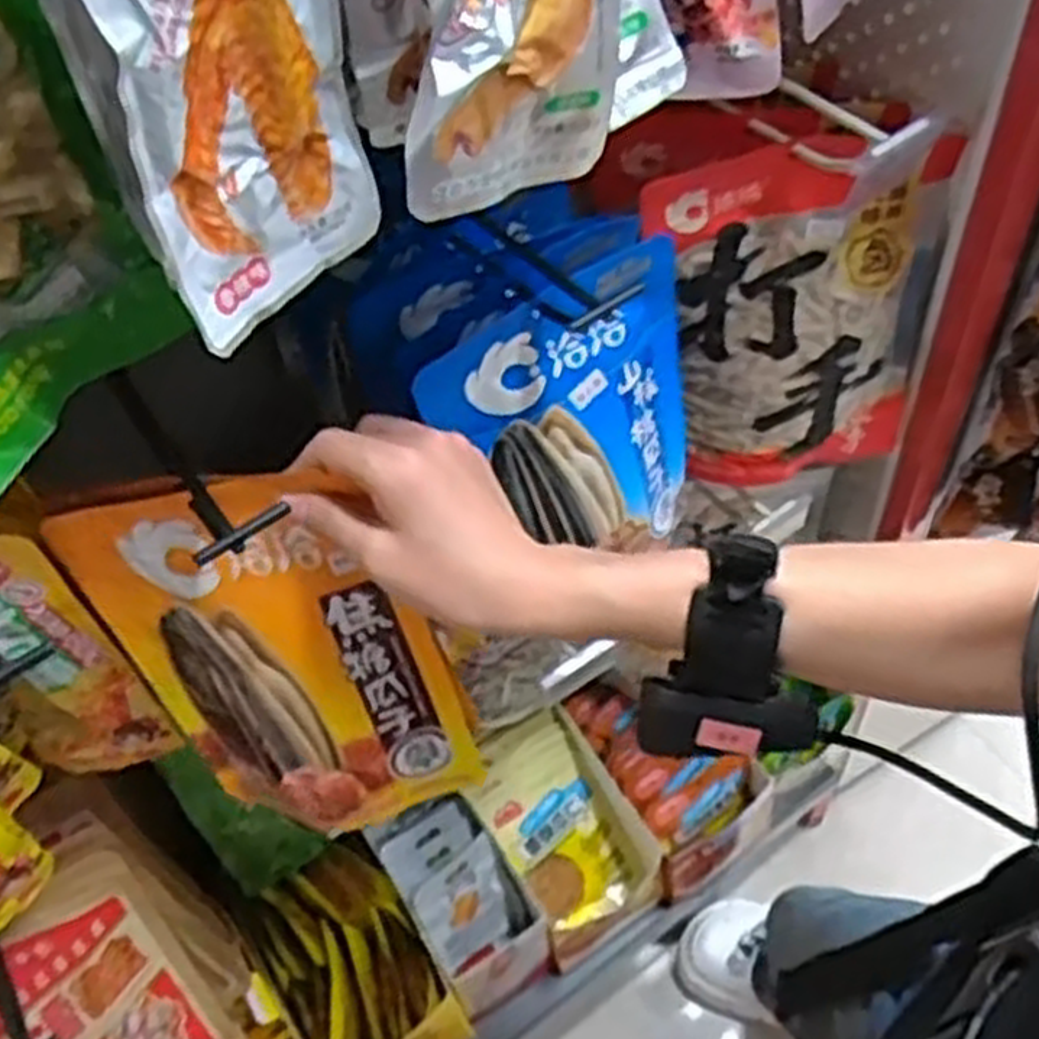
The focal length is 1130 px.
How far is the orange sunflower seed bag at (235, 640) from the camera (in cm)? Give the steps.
Opposite edges: (159, 490), (396, 815)
Actual size ≈ 19.2 cm
Size in the image = √((396 - 159)² + (815 - 490)²) = 402 px
Distance = focal length × actual size / size in the image = 1130 × 19.2 / 402 = 54.0 cm
